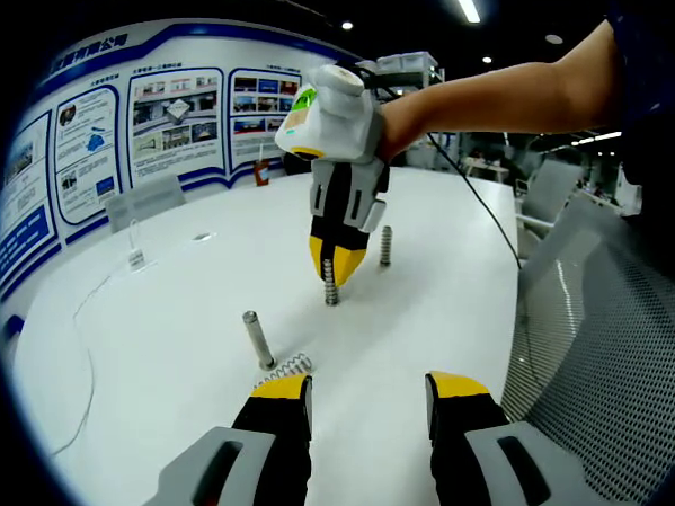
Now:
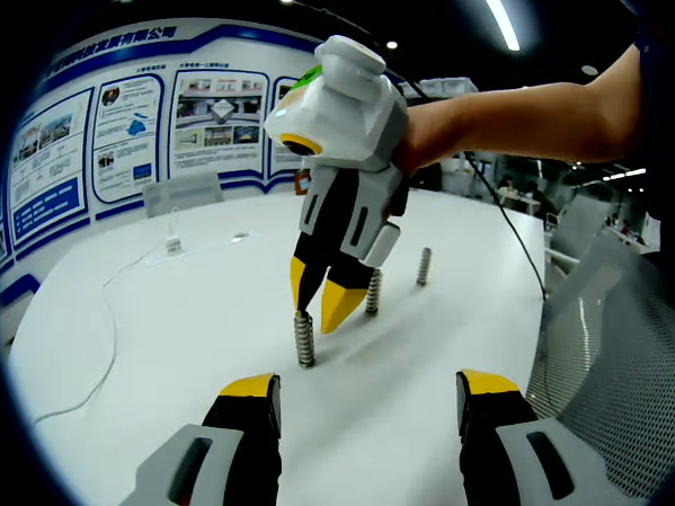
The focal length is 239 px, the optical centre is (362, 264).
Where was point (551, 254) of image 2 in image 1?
[523, 219]
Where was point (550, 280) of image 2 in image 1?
[524, 245]
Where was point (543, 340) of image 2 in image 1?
[522, 306]
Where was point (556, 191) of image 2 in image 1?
[523, 157]
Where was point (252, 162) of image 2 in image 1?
[213, 159]
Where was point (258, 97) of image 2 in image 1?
[213, 92]
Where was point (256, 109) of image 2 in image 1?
[212, 105]
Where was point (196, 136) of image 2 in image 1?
[154, 141]
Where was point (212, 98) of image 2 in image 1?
[167, 100]
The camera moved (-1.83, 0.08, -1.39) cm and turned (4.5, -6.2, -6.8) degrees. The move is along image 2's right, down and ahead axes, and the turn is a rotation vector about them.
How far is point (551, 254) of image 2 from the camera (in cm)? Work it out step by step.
Same point in image 1: (523, 219)
Lens distortion: too large to triangulate
Depth ≈ 81.7 cm
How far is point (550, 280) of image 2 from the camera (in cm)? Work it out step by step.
Same point in image 1: (524, 245)
Lens distortion: too large to triangulate
Depth ≈ 91.2 cm
